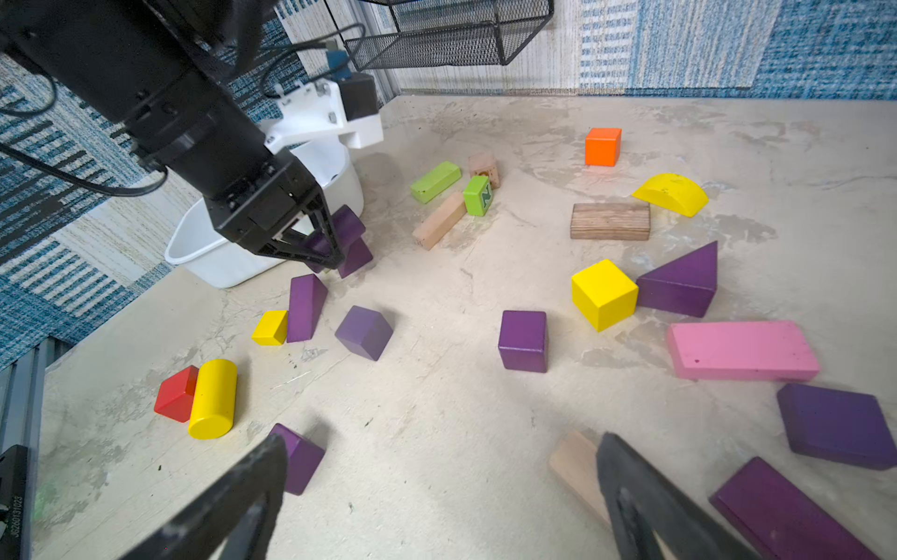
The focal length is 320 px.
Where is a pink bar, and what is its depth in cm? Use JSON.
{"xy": [743, 349], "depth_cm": 17.9}
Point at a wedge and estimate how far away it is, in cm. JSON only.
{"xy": [680, 283], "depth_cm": 19.9}
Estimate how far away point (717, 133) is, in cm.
31.4
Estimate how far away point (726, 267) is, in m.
0.228
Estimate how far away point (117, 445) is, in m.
0.299
